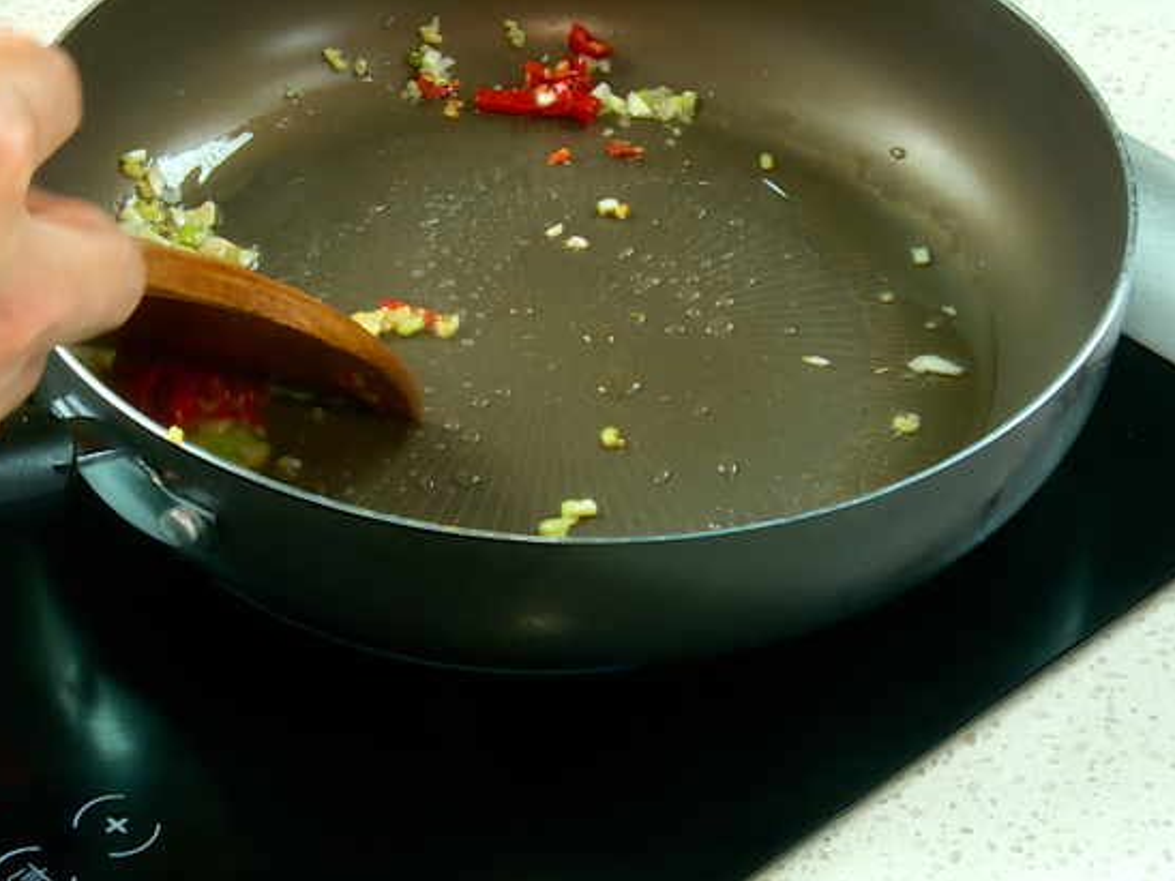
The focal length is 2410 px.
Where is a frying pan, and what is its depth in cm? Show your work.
Location: (646, 292)
Edges: (37, 181), (1118, 301)
Size in pixels = √((1118 − 37)² + (301 − 181)²) = 1088 px
Real size ≈ 30.9 cm
Depth = focal length × real size ÷ size in pixels = 2410 × 30.9 ÷ 1088 = 68.4 cm
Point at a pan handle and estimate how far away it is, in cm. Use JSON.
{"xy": [48, 474], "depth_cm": 59.5}
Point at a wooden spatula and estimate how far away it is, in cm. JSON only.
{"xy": [172, 275], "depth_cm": 56.5}
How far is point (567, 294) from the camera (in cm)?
67.6
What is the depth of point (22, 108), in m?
0.465
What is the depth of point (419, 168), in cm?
72.1
